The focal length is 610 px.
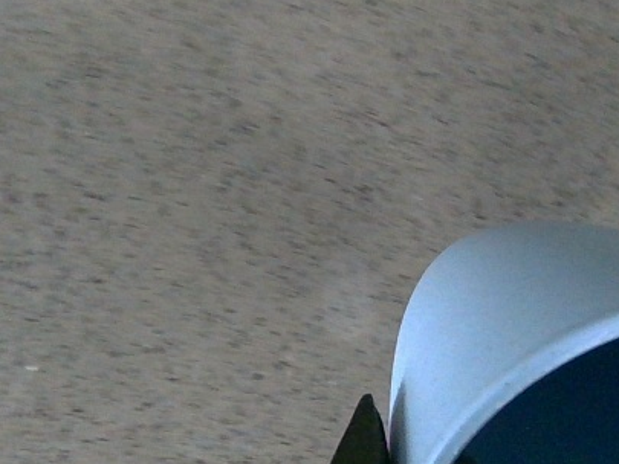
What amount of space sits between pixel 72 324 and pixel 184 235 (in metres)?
0.055

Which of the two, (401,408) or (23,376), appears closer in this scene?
(401,408)

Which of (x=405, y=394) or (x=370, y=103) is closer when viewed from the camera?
(x=405, y=394)

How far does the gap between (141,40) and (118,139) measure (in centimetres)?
3.8

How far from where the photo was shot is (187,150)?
0.237 meters

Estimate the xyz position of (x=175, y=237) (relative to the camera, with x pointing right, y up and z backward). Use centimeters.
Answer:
(-5.1, -0.2, -23.6)

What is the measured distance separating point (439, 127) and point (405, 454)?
181 mm

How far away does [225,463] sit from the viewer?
0.235 m

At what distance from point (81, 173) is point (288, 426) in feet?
0.412

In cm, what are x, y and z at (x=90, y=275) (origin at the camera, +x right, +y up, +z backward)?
(-8.3, -1.7, -23.4)

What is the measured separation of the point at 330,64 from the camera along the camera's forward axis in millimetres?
240

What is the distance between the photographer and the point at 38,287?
23.3 centimetres

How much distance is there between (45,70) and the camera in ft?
0.776

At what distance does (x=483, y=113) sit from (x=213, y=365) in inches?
5.67

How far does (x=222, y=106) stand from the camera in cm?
23.8

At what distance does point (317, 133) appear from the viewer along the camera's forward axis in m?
0.239

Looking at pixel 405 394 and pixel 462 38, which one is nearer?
pixel 405 394

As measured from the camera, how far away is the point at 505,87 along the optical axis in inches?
9.49

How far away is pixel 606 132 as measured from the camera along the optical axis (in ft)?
0.792

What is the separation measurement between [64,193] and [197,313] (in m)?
0.067

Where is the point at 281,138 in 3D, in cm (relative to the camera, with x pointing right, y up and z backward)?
(-1.0, 3.5, -23.8)
